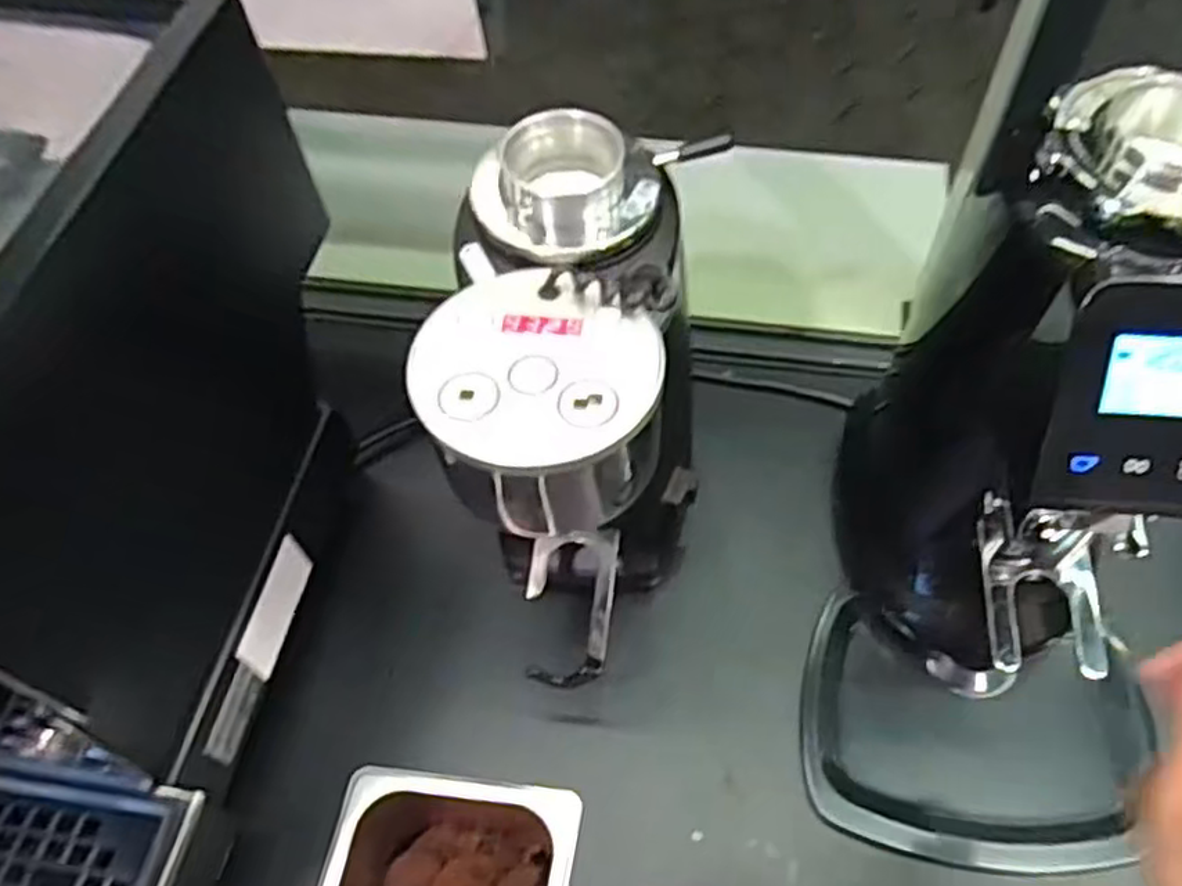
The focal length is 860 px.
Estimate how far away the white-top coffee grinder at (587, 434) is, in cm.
54.3
